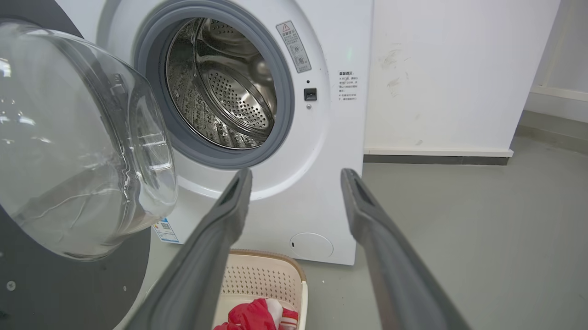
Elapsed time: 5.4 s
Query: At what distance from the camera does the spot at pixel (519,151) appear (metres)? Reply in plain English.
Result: Along the camera's viewing axis, the spot at pixel (519,151) is 1.040 meters out.
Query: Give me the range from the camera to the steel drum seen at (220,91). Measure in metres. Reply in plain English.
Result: Along the camera's viewing axis, the steel drum seen at (220,91) is 0.827 meters out.
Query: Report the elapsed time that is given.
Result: 5.4 s
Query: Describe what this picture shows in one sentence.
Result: A two-fingered gripper faces an open front-loading washing machine, with a basket holding red and white fabric on the floor below.
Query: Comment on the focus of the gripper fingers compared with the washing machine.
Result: The gripper fingers look blurry, while the washing machine is sharper.
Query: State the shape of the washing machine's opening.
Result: Round
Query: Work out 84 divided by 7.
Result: 12
